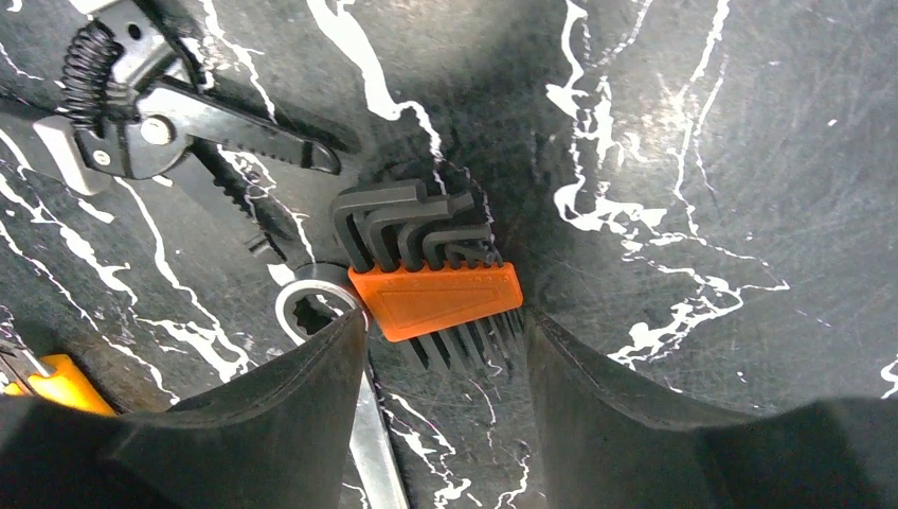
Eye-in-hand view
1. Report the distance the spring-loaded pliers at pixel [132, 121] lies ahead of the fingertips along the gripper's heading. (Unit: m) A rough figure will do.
0.03 metres
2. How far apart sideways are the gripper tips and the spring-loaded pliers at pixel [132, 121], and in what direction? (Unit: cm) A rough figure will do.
left 8 centimetres
